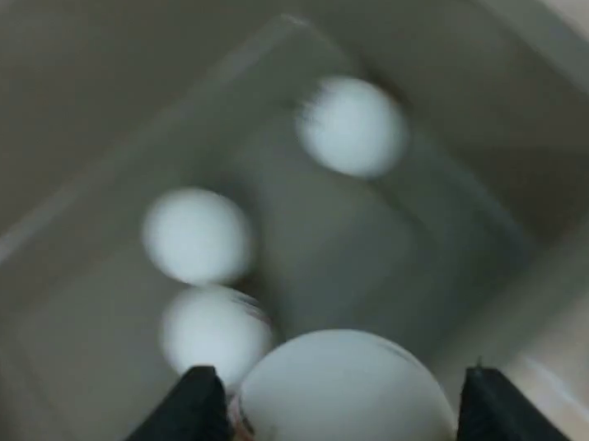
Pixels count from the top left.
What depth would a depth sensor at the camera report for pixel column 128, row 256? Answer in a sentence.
Pixel column 128, row 256 has a depth from the camera of 0.346 m.

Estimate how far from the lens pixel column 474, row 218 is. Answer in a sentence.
Relative to the camera, pixel column 474, row 218 sits at a depth of 0.322 m.

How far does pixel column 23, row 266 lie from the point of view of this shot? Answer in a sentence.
Pixel column 23, row 266 sits 0.353 m from the camera.

